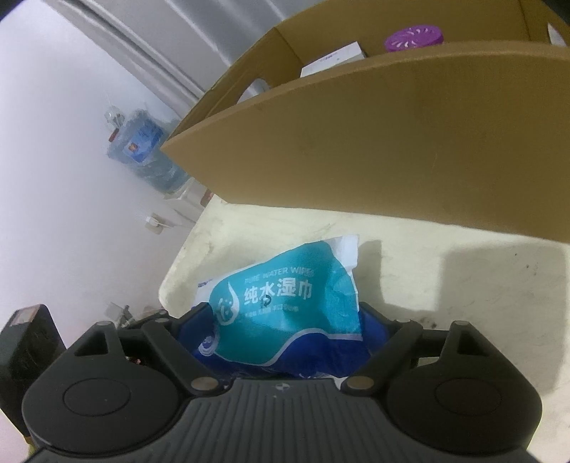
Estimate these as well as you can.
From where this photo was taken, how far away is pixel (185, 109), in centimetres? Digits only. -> 83.9
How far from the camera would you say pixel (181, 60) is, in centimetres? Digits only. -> 54.2
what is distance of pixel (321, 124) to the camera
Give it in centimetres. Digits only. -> 13.0
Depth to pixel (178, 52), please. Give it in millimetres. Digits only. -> 514
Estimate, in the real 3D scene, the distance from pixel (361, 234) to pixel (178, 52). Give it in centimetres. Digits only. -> 65.5
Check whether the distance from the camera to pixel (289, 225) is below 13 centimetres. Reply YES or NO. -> NO
